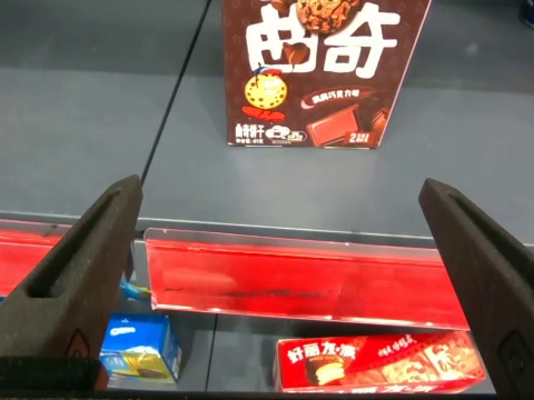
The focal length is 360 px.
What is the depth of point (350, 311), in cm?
20.3
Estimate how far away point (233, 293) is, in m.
0.20
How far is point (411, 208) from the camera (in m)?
0.20
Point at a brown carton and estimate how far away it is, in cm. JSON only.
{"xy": [320, 67], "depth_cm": 18.3}
